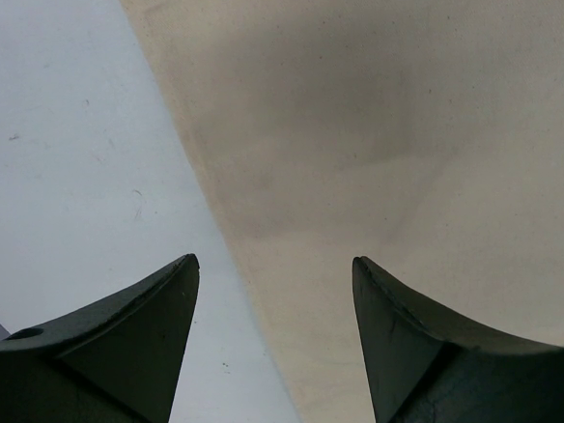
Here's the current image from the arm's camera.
Q: Does the gap between the lens and point (356, 39) exceed 100 millimetres?
A: Yes
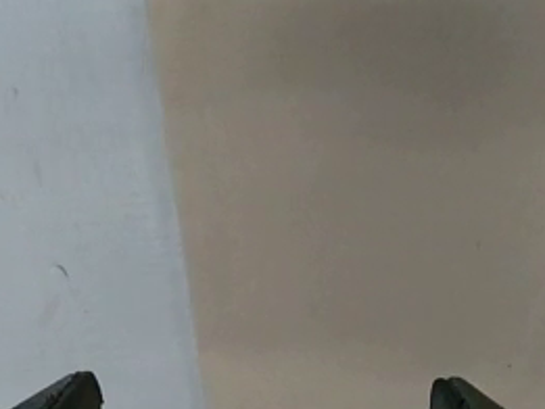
Q: Does the gap between the lens and point (97, 309) exceed 100 millimetres?
A: Yes
